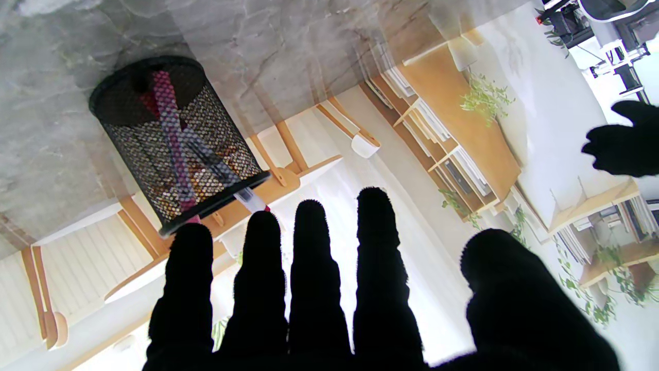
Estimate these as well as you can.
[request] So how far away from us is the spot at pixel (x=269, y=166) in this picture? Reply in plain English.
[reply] The camera depth at the spot at pixel (x=269, y=166) is 477 millimeters.
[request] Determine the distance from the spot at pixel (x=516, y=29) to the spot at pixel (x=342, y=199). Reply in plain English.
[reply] The distance of the spot at pixel (x=516, y=29) from the spot at pixel (x=342, y=199) is about 700 millimeters.
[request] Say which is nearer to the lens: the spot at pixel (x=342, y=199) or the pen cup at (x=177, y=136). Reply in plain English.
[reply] Of the spot at pixel (x=342, y=199) and the pen cup at (x=177, y=136), the lower depth value goes to the pen cup at (x=177, y=136).
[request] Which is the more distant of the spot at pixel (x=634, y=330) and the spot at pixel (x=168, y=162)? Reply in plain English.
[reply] Of the spot at pixel (x=634, y=330) and the spot at pixel (x=168, y=162), the one farther from the camera is the spot at pixel (x=634, y=330).
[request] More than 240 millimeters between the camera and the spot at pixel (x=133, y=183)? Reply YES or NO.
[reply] YES
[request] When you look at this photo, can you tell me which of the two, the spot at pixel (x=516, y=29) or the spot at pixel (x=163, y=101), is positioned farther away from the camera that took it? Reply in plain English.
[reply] Checking the spot at pixel (x=516, y=29) against the spot at pixel (x=163, y=101), the farther from the camera turns out to be the spot at pixel (x=516, y=29).
